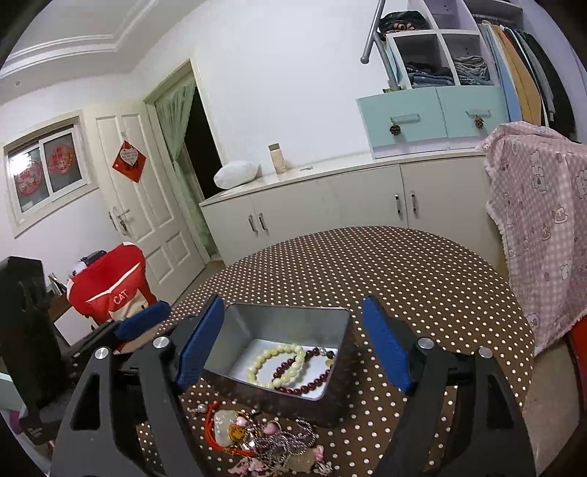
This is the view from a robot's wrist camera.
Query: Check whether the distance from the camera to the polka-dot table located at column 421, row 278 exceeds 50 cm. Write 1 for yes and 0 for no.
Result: 0
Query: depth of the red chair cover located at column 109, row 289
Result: 74.6 cm.
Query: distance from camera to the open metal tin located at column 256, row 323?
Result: 24.9 cm.
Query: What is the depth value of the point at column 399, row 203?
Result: 87.4 cm.
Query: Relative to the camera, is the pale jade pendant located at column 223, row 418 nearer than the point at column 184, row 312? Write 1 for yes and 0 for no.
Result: 1
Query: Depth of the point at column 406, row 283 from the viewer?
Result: 28.2 cm.
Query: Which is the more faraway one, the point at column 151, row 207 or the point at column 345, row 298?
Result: The point at column 151, row 207.
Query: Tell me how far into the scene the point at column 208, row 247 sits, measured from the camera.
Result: 244.2 cm.
